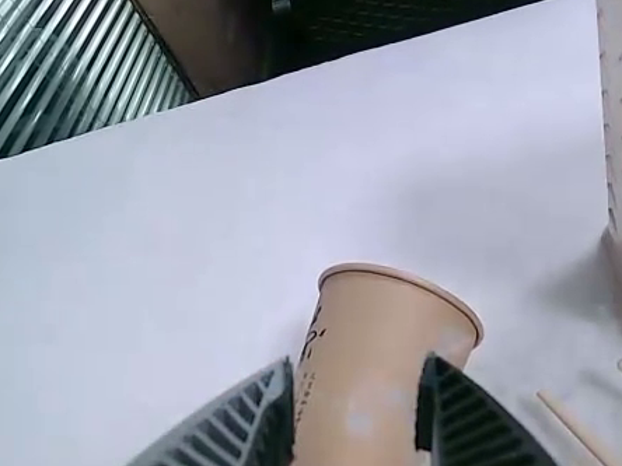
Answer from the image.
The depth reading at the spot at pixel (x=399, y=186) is 38.1 centimetres.
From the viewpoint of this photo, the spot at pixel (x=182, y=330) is 36.3 centimetres away.
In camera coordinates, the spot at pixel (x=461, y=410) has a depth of 11.1 centimetres.
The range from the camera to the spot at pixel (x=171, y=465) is 9.7 centimetres.
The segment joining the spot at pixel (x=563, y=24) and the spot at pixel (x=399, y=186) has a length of 17.2 centimetres.
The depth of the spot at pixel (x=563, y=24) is 43.2 centimetres.
